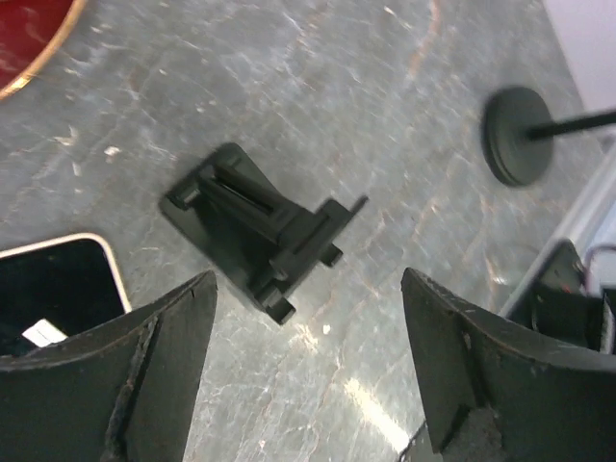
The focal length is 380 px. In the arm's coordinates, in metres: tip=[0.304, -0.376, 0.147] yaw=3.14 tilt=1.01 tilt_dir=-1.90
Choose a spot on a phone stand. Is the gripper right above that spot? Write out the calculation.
Phone stand: pixel (241, 217)
Going straight down, the gripper lands at: (269, 274)
Offset right in the image ≈ -0.006 m
Offset up in the image ≈ 0.031 m
Image right, in the arm's axes = (cos(yaw), sin(yaw)) = (cos(3.14), sin(3.14)) = (-1.000, 0.002)
Image up, in the arm's axes = (-sin(yaw), cos(yaw)) = (-0.002, -1.000)
Move = offset right × image right + offset up × image up = -0.006 × (-1.000, 0.002) + 0.031 × (-0.002, -1.000) = (0.006, -0.031) m
New position = tip + move = (0.304, -0.376) + (0.006, -0.031) = (0.310, -0.407) m
Distance to move = √(0.006² + (-0.031)²) = 0.032 m
Lined up (within 0.02 m)? 0.032 ≥ 0.02, so no
